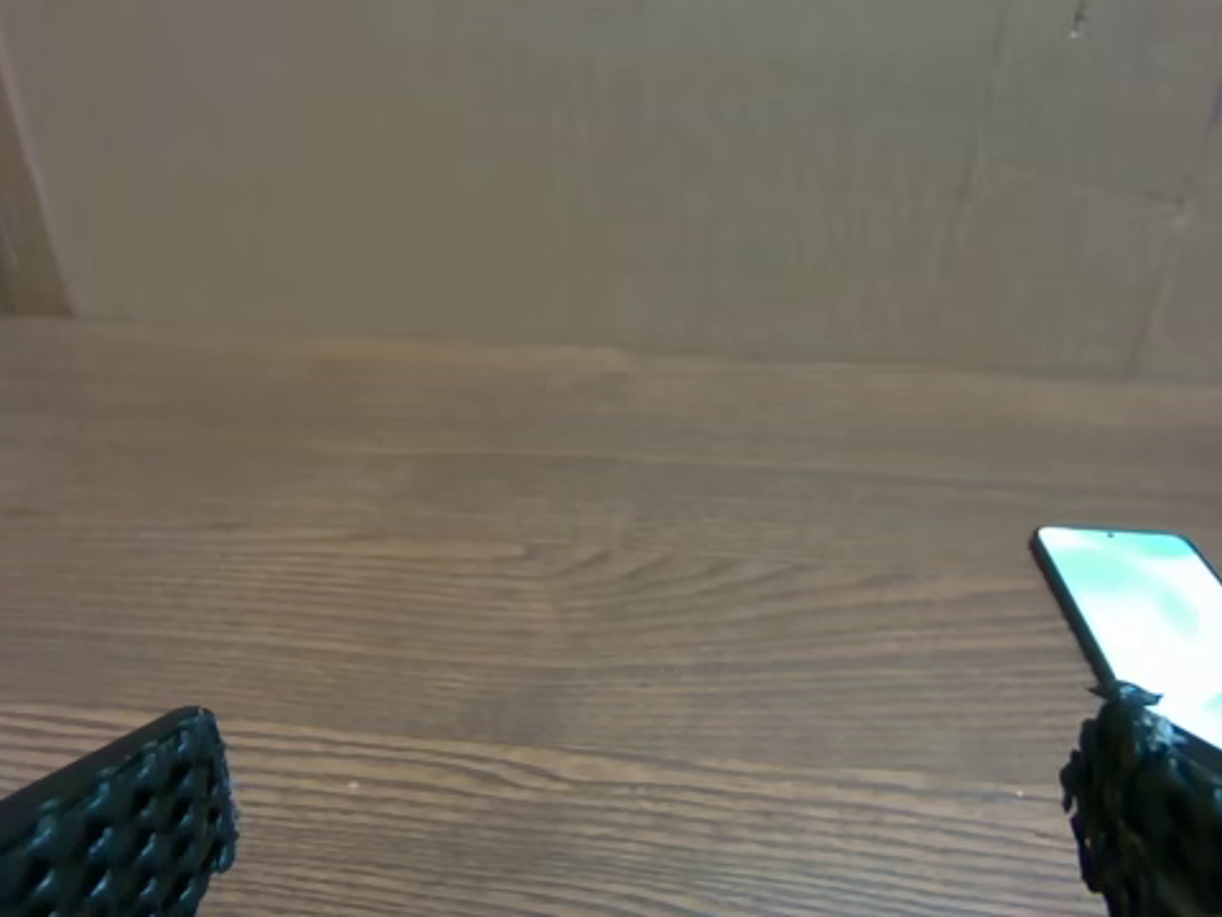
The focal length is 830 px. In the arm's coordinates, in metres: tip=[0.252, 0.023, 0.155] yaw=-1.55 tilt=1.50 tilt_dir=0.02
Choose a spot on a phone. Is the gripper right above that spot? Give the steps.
Phone: at (1172, 638)
Spot straight below the gripper: below the picture
Gap right in the picture ≈ 0.235 m
Gap up in the picture ≈ 0.199 m
Picture right, in the arm's axes = (cos(yaw), sin(yaw)) = (cos(-1.55), sin(-1.55)) = (0.021, -1.000)
Picture up, in the arm's axes = (-sin(yaw), cos(yaw)) = (1.000, 0.021)
Move = gap right × picture right + gap up × picture up = 0.235 × (0.021, -1.000) + 0.199 × (1.000, 0.021) = (0.204, -0.231) m
New position = tip + move = (0.252, 0.023) + (0.204, -0.231) = (0.456, -0.208) m
Length of the move = √(0.204² + (-0.231)²) = 0.308 m
Lined up (within 0.02 m)? 0.308 ≥ 0.02, so no
